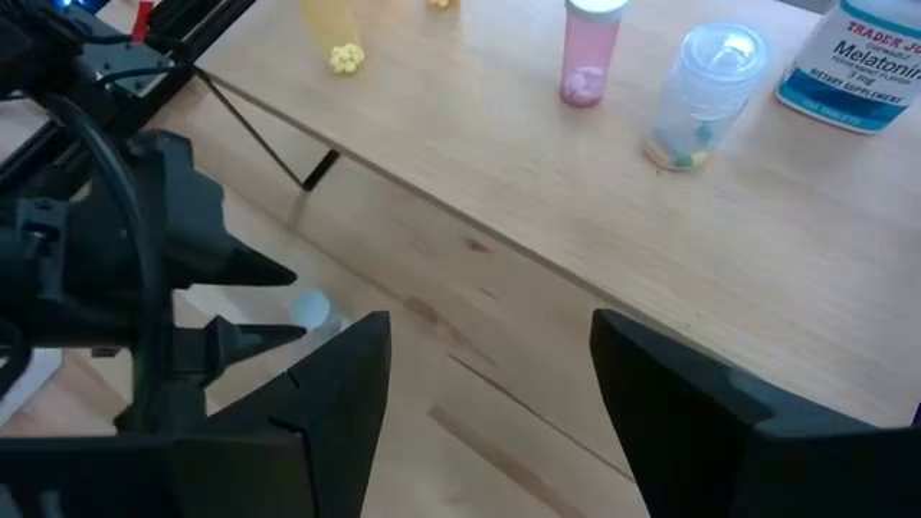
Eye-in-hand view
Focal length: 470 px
1. Relative move from jaws to the pink bottle at [586, 65]? Tell me briefly.
The move is 49 millimeters right, 63 millimeters up and 141 millimeters forward.
